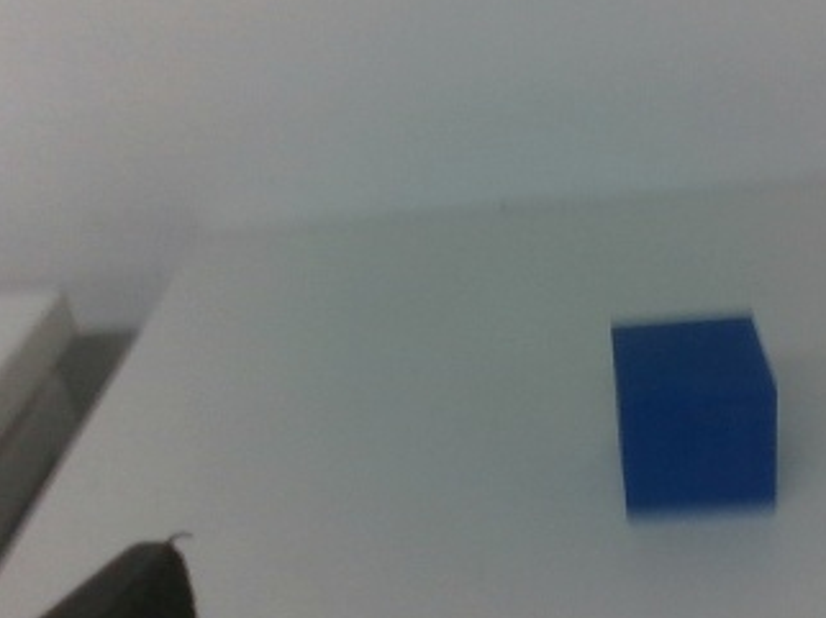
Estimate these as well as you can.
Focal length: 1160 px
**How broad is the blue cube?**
50 millimetres

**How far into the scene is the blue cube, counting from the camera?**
373 millimetres

